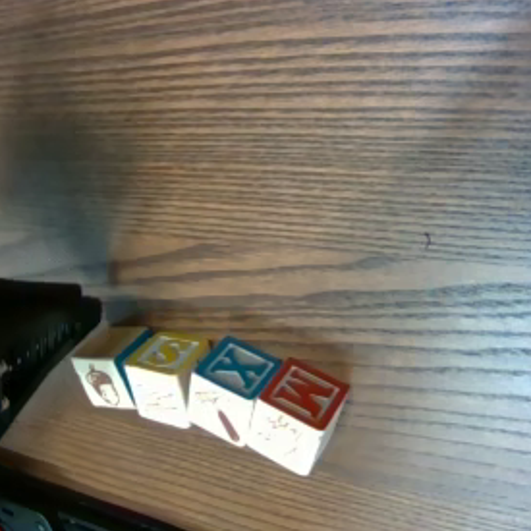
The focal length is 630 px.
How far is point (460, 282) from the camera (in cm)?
21.3
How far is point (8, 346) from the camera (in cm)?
24.1
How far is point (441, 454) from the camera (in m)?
0.259
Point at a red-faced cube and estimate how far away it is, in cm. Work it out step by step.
Position in the image: (302, 400)
Opposite edges: (272, 461), (317, 371)
Span in pixels = sqrt((317 - 272)**2 + (461 - 371)**2) = 101 px
True span ~ 4.2 cm
Depth = focal length * true span / span in pixels = 630 * 4.2 / 101 = 26.2 cm
